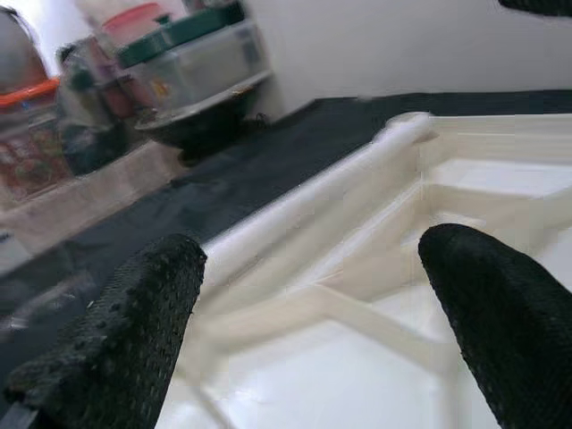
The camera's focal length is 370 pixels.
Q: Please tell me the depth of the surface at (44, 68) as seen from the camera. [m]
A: 1.065 m
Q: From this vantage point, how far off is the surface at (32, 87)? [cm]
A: 101.9 cm
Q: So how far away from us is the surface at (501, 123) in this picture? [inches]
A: 16.5 in
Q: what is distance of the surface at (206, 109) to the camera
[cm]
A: 88.4 cm
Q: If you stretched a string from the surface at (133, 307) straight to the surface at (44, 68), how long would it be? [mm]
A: 1295 mm
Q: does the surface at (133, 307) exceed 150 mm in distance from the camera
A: no
